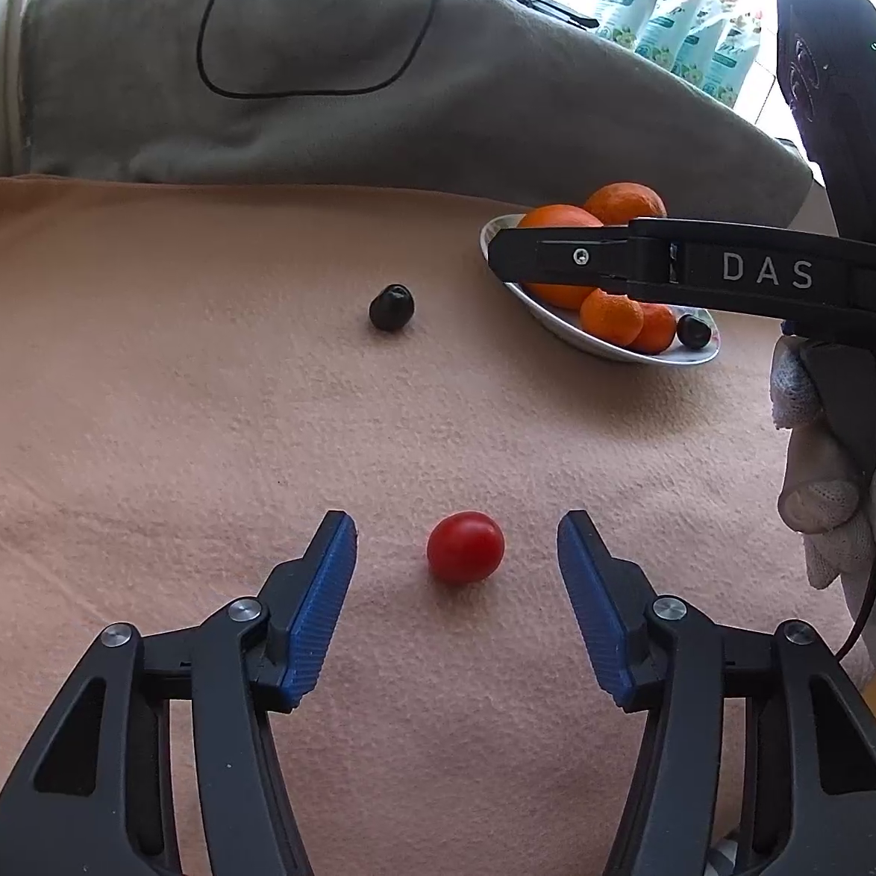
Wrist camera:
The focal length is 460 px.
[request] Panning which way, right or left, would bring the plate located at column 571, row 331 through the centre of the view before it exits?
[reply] Right.
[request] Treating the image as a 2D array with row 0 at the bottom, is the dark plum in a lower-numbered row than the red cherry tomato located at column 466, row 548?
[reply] No.
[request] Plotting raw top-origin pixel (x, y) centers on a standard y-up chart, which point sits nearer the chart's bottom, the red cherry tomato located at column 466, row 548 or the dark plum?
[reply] The dark plum.
